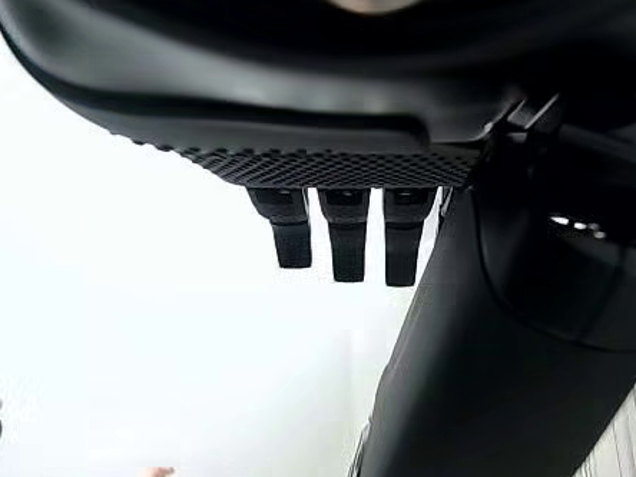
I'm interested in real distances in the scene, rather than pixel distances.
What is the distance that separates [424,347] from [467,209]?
2.5 cm

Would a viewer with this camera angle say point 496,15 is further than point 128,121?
No

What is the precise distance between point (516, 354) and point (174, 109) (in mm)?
62

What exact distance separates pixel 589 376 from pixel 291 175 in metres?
0.068

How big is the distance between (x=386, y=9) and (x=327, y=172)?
4.3 cm

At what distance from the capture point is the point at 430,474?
0.077 m

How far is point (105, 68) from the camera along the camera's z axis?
0.210 ft

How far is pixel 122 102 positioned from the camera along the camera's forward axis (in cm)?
7.0

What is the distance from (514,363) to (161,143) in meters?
0.069

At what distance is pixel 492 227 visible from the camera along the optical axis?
0.198ft

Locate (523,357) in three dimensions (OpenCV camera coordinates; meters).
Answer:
(0.032, 0.019, 0.063)

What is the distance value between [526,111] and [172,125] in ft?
0.169

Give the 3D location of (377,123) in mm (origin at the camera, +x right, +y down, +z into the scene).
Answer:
(8, -16, 62)

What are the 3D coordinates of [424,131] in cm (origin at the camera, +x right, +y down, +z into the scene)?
(1.5, -1.5, 6.2)

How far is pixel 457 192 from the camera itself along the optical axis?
0.232ft

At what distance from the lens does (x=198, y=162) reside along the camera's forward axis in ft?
0.293

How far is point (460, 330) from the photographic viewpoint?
0.066 meters

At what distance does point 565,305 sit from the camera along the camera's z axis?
57mm

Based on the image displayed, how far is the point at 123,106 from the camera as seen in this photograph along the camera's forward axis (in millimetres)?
71

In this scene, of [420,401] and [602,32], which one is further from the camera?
[420,401]
